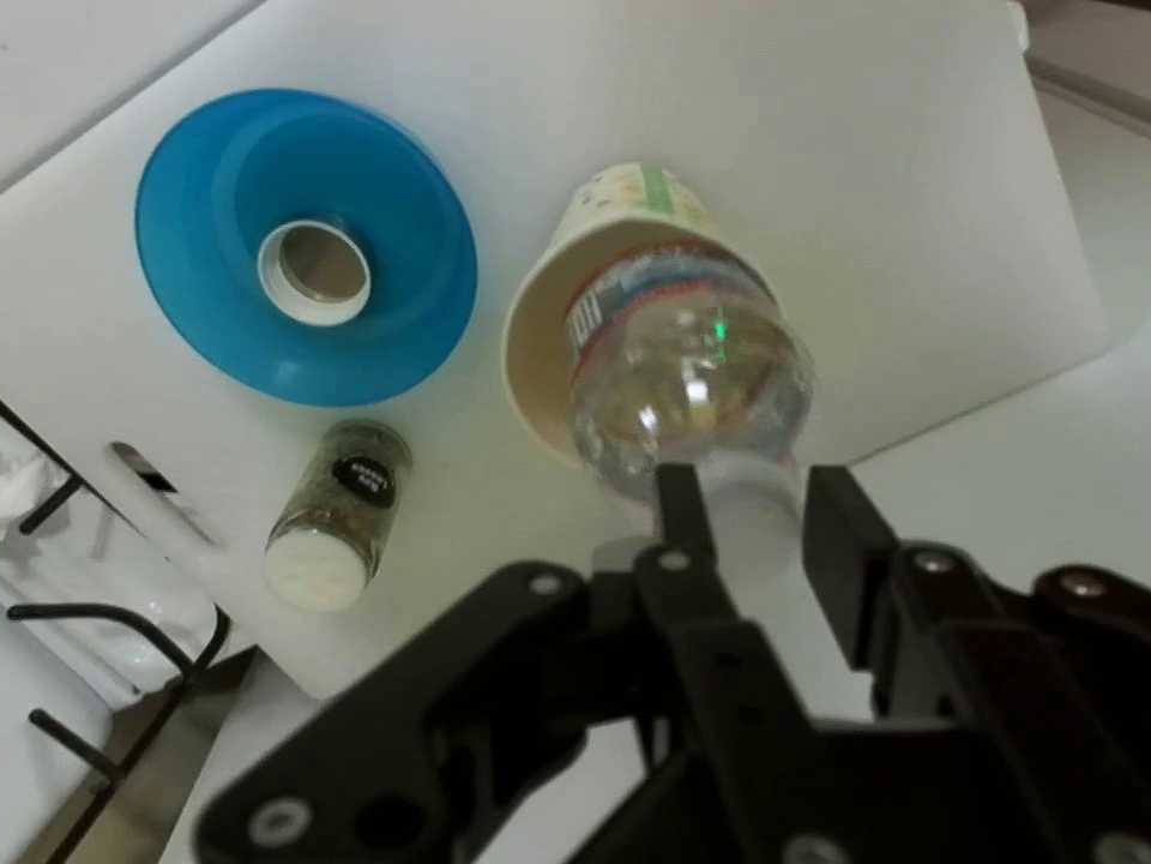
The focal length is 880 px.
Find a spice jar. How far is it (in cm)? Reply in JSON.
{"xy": [347, 479], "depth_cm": 36.1}
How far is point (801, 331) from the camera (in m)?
0.375
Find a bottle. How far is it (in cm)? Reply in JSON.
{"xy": [692, 377], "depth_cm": 20.3}
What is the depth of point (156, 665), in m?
0.505
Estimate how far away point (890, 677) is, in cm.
12.9
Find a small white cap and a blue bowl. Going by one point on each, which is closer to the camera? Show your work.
Small white cap: pixel (335, 315), depth ≈ 36.2 cm
Blue bowl: pixel (182, 258), depth ≈ 32.9 cm
Compare the depths: 32.9 < 36.2
Answer: blue bowl
